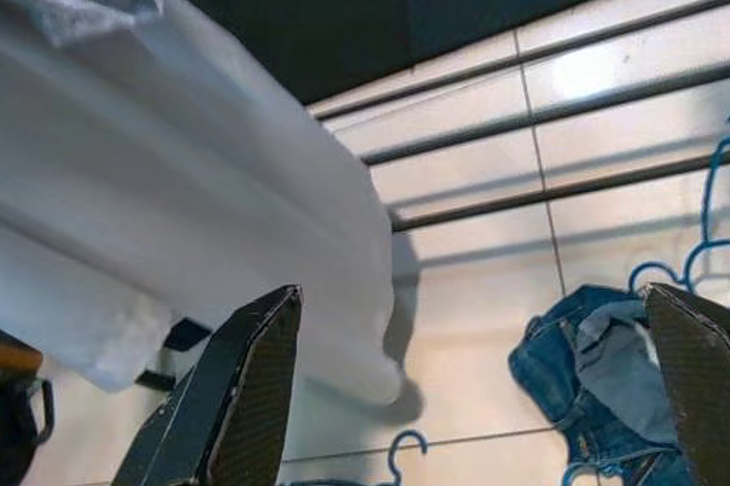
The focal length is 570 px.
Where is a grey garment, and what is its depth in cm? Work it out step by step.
Pixel: (615, 368)
Edges: (601, 305), (635, 433)
Apparent size = √((635 - 601)² + (433 - 305)²) = 132 px
Physical size ≈ 13.7 cm
Distance = focal length · physical size / apparent size = 570 · 13.7 / 132 = 59.2 cm
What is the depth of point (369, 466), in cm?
76.5
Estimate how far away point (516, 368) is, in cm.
70.1
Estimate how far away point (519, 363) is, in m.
0.70
